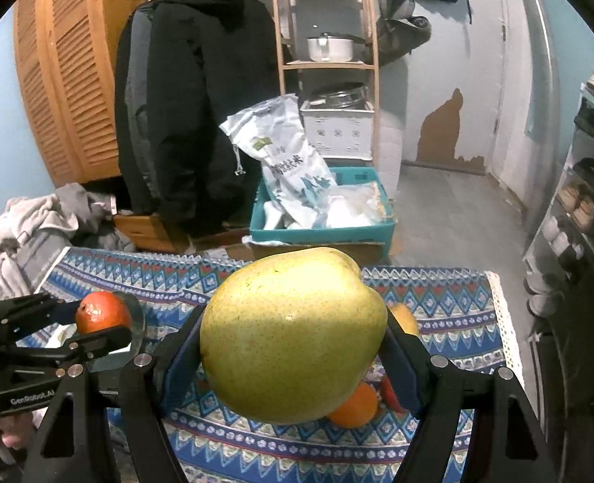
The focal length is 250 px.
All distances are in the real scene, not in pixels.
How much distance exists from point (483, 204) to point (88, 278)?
5.939ft

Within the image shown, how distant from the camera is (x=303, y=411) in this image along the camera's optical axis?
2.89 inches

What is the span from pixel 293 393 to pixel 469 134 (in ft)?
6.04

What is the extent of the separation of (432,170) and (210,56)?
1506 mm

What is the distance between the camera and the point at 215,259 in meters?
0.48

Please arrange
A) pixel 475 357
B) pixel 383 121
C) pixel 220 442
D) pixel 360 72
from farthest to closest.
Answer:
pixel 383 121, pixel 360 72, pixel 475 357, pixel 220 442

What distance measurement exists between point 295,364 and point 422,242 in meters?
1.10

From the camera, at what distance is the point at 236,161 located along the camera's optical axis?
66.9 centimetres

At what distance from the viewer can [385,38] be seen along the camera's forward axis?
1.850 feet

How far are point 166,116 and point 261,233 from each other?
0.39 meters

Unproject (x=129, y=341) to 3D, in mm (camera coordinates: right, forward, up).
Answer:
(-120, 143, -71)

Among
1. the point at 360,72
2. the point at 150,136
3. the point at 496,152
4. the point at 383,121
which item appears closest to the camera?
the point at 150,136

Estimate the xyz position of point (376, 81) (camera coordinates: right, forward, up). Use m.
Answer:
(0.238, 0.614, 0.471)

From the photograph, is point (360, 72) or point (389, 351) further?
point (360, 72)

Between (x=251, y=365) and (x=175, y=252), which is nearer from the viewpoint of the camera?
(x=251, y=365)

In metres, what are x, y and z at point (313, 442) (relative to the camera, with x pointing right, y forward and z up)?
(0.023, 0.252, -0.260)

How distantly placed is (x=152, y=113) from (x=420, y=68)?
141.9cm

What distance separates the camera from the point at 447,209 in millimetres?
1174

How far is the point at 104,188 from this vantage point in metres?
0.94

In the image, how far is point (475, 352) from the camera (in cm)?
30.2

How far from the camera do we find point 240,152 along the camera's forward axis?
1.906 ft

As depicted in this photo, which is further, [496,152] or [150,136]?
[496,152]

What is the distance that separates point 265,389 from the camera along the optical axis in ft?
0.23
